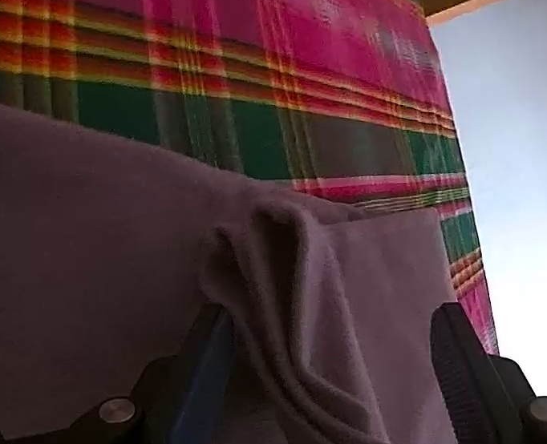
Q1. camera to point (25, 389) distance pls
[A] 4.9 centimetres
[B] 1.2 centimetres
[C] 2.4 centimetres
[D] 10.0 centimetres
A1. D

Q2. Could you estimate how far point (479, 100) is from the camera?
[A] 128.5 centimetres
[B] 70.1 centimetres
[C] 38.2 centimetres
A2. A

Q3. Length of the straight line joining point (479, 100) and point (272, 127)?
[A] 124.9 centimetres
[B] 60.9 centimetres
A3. A

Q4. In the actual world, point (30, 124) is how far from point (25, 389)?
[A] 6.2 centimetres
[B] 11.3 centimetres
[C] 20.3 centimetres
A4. A

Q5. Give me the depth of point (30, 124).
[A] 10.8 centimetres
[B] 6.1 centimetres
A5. A

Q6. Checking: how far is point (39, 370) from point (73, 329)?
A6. 1.4 centimetres.

